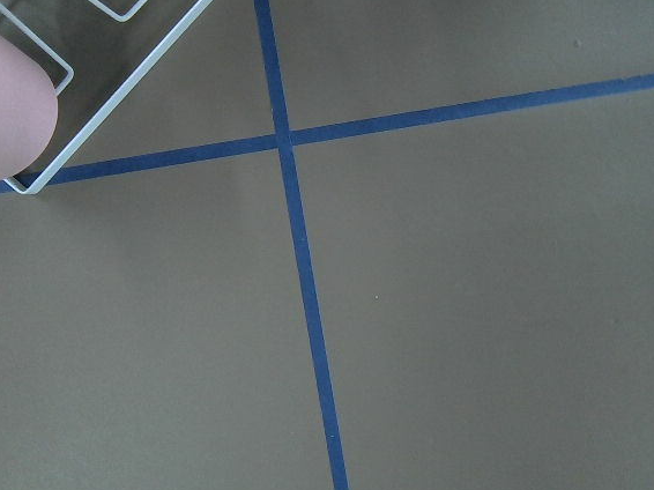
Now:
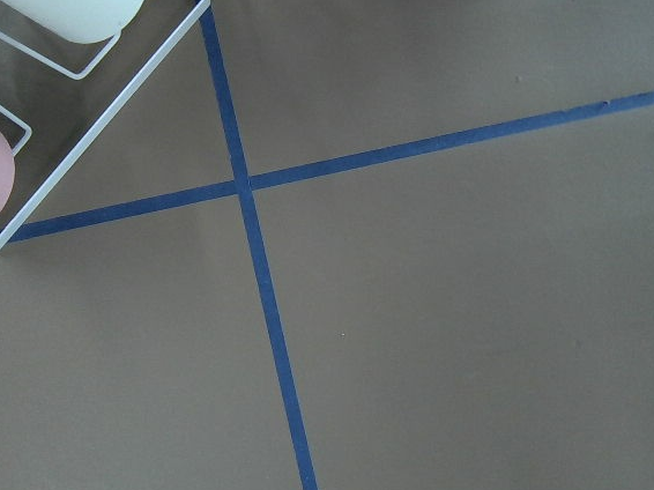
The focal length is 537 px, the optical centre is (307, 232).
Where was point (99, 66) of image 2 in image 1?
[144, 8]
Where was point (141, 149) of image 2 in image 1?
[183, 97]
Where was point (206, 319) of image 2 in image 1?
[240, 273]
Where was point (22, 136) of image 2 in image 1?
[64, 77]
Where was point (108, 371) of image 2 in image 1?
[140, 318]
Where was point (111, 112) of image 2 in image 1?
[154, 57]
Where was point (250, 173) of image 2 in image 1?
[291, 128]
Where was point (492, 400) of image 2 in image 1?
[523, 372]
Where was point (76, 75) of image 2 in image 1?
[121, 17]
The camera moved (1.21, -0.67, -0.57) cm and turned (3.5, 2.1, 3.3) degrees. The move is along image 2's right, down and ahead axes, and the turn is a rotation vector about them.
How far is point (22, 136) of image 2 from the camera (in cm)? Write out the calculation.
In image 1: (64, 77)
Lens distortion: small
Without the rotation = (64, 77) rotated by (-3.5, -2.1, -3.3) degrees = (36, 124)
Parallax in x = 36 - 22 = 14 px
Pixels from centre = 36 - 307 = -271 px
Depth = (focal length × move right - pixels from centre × move ahead) / parallax = (537 × 1.21 - (-271) × (-0.57)) / 14 = (649.77 - 154.47) / 14 = 495.3 / 14 = 35.4 cm
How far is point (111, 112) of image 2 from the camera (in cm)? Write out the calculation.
In image 1: (154, 57)
Lens distortion: small
Without the rotation = (154, 57) rotated by (-3.5, -2.1, -3.3) degrees = (126, 100)
Parallax in x = 126 - 111 = 15 px
Pixels from centre = 126 - 307 = -181 px
Depth = (focal length × move right - pixels from centre × move ahead) / parallax = (537 × 1.21 - (-181) × (-0.57)) / 15 = (649.77 - 103.17) / 15 = 546.6 / 15 = 36.4 cm
